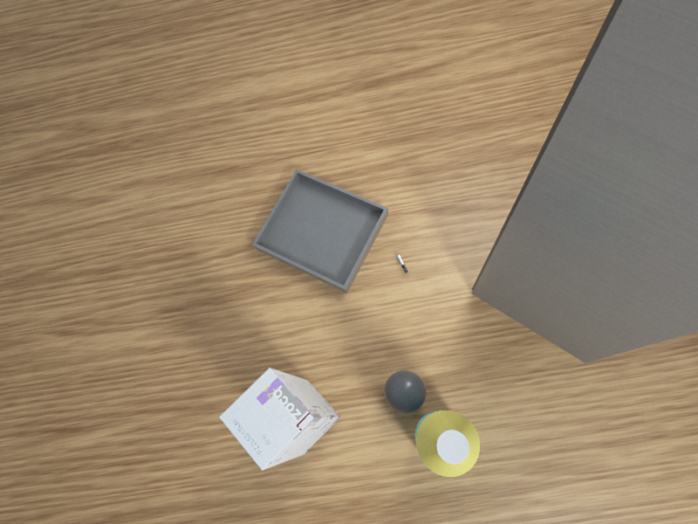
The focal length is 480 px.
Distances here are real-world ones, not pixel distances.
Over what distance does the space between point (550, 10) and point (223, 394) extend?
83.5cm

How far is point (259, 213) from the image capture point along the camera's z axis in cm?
79.1

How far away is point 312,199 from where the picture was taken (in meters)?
0.78

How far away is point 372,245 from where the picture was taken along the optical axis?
75.0cm

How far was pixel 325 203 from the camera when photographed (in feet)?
2.55

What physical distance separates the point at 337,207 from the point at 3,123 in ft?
2.19

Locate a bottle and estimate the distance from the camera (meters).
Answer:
[447,443], 0.459 meters

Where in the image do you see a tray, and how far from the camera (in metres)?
[321, 230], 0.766 metres

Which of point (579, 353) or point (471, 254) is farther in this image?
point (471, 254)

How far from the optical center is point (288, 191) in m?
0.78

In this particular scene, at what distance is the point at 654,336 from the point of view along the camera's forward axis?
1.517 feet

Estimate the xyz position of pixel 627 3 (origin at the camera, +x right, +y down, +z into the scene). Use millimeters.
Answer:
(118, -110, 206)

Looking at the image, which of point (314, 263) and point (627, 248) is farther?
point (314, 263)

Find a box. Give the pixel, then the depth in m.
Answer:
[278,417], 0.494 m

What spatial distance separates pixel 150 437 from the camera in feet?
2.31

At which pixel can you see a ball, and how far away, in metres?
(405,391), 0.626 metres

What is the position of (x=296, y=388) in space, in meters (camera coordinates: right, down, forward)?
(-0.060, 0.144, 0.552)

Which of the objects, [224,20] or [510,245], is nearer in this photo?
[510,245]

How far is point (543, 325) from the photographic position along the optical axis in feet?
2.08

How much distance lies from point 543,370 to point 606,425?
102 millimetres

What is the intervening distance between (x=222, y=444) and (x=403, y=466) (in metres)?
0.26
